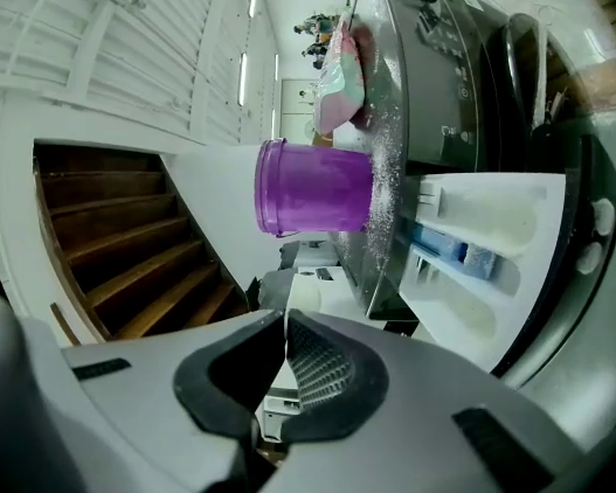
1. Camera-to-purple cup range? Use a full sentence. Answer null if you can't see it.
The purple cup lies at roughly 23.6 centimetres from the camera.
